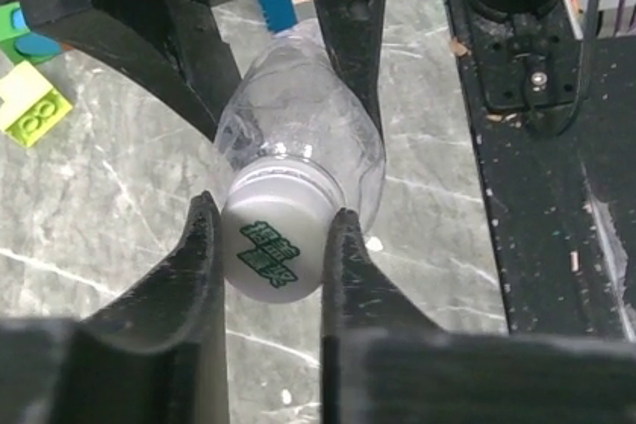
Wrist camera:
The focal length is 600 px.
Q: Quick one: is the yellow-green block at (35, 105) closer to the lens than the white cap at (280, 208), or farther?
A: Farther.
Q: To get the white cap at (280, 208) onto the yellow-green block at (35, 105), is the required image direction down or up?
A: Up.
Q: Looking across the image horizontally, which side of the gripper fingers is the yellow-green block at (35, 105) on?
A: Left.
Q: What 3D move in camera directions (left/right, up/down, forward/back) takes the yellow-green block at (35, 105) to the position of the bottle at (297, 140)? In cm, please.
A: Right by 20.3 cm, down by 3.1 cm and back by 27.4 cm.
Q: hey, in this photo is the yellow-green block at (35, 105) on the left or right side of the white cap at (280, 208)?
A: Left.
